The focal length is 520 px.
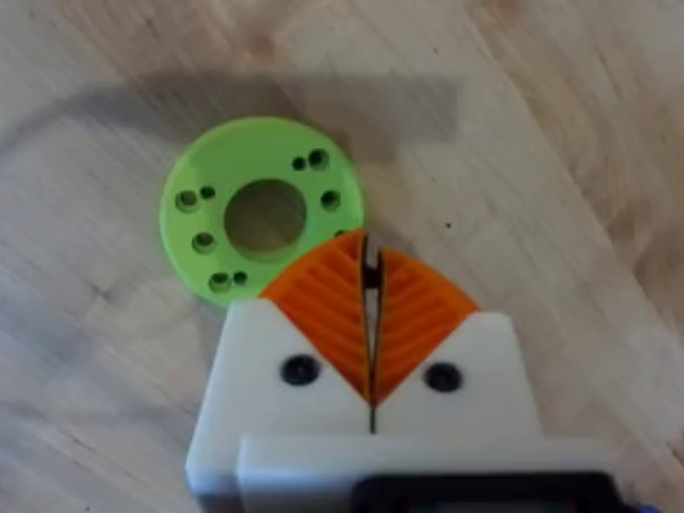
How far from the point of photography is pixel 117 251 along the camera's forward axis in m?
0.23

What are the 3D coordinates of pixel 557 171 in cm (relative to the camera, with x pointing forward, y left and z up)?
(27.5, -11.6, 4.6)

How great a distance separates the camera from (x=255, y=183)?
23.6cm

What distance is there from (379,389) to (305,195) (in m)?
0.11

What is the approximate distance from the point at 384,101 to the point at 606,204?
14.5 centimetres

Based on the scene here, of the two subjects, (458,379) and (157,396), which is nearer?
(458,379)

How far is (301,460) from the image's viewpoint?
0.11 m

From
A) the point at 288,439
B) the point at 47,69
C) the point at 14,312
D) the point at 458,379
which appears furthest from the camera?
the point at 14,312

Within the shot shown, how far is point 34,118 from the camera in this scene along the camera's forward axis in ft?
0.69

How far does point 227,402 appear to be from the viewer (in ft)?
0.44

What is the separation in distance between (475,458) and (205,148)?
0.15 m

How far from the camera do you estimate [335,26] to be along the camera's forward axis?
0.23 m

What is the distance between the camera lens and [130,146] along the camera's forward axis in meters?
0.22

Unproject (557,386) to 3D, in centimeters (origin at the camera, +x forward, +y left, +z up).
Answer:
(31.8, -13.3, -8.0)

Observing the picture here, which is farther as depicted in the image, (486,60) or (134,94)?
(486,60)

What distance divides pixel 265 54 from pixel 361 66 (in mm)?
43

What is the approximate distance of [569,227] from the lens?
0.942 feet
